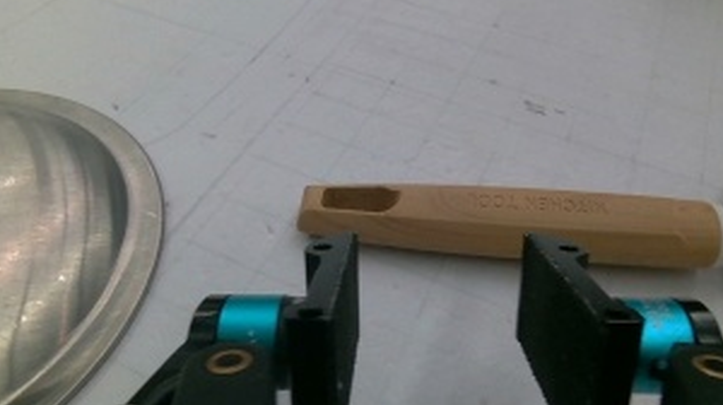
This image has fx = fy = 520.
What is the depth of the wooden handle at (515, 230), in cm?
14.7
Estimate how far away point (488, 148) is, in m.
0.183
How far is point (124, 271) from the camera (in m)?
0.140
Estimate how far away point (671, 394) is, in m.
0.068
